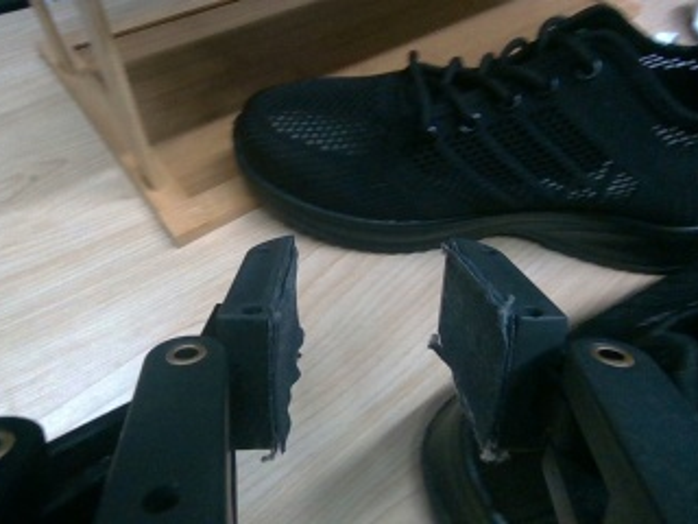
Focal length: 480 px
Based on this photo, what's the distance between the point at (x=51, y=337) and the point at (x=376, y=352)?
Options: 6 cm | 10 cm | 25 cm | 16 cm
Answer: 16 cm
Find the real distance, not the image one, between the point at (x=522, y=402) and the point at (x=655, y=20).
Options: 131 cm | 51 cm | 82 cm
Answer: 51 cm
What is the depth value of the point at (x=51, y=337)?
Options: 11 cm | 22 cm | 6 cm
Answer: 22 cm
